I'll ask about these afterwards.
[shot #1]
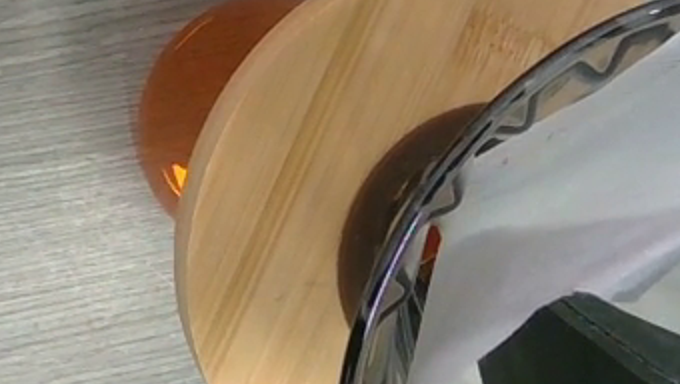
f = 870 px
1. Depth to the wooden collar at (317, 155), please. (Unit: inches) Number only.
6.3
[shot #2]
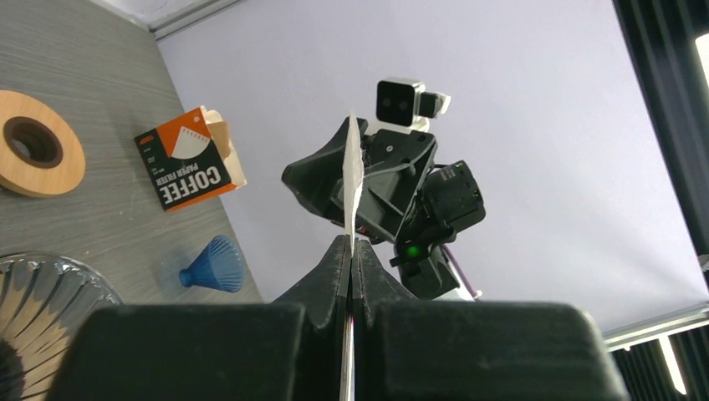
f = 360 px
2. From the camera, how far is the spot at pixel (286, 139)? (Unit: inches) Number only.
32.5
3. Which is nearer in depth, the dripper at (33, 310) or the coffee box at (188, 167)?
dripper
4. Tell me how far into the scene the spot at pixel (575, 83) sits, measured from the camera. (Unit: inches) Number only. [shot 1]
4.5
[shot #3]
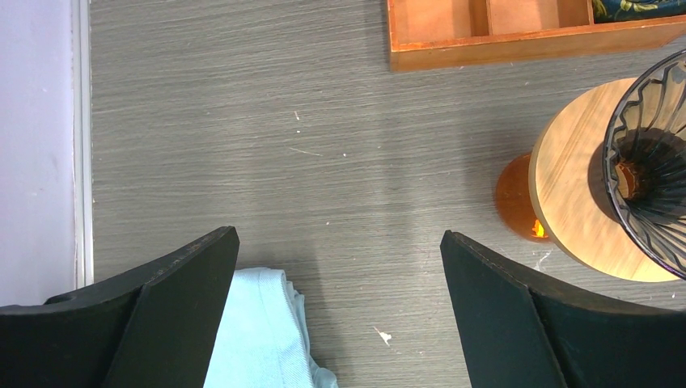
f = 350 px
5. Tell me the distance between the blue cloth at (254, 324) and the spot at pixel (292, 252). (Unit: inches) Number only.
3.3
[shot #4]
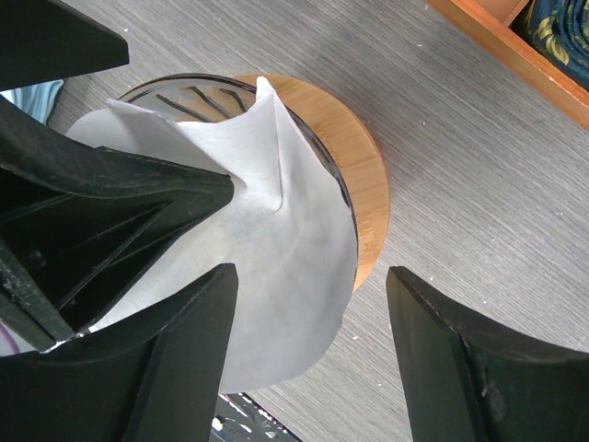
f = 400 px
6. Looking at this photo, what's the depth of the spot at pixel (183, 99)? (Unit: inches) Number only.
5.3
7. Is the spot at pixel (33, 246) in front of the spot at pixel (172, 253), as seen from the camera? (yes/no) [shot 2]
yes
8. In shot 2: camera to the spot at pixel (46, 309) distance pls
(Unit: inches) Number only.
8.0
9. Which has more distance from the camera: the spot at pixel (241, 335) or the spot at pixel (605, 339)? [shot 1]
spot at pixel (241, 335)
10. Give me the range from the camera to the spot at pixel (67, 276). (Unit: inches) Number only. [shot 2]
7.9
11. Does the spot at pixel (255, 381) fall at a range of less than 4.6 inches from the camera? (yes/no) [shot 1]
no
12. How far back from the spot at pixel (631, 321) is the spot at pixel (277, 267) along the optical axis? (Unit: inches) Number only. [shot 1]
2.1
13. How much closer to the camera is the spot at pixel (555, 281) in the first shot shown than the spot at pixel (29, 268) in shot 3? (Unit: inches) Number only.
10.9
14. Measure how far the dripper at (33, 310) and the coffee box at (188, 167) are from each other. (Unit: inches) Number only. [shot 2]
16.3
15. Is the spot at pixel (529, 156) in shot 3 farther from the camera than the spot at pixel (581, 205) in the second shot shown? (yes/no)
no
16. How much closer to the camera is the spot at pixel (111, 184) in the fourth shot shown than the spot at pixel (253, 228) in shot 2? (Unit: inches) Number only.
29.7
